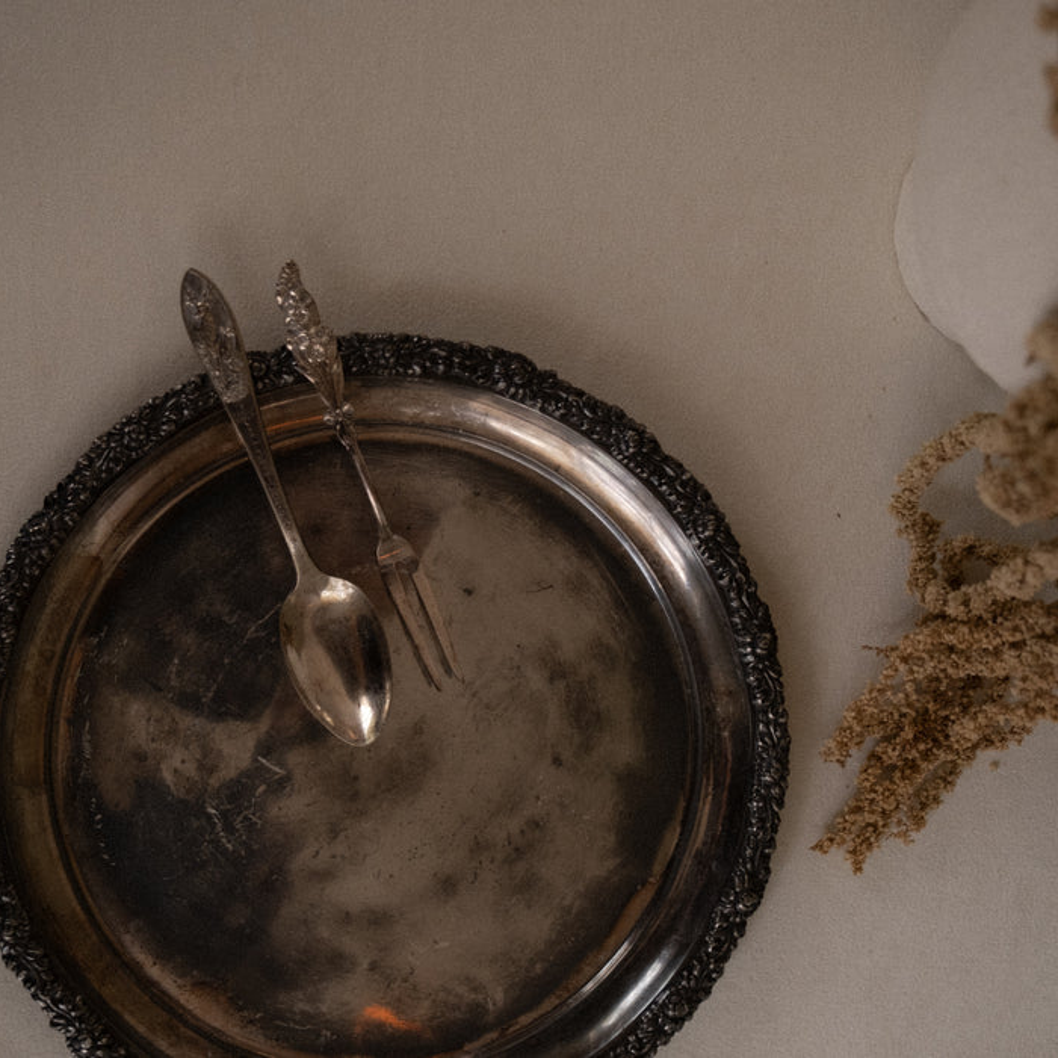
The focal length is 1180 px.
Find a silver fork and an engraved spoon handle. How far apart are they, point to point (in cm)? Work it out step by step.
Silver fork: pixel (342, 422), depth: about 35.0 cm
Engraved spoon handle: pixel (239, 396), depth: about 34.4 cm
Gap in the image plane: about 3.0 cm
Depth gap = 35.0 - 34.4 = 0.6 cm
Distance = sqrt(gap in the image plane^2 + depth gap^2) = sqrt(3.0^2 + 0.6^2) = 3.1 cm
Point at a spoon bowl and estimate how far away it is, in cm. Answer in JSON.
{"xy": [336, 656], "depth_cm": 34.9}
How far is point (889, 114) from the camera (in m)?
0.373
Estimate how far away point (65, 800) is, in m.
0.353
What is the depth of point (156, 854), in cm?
35.3
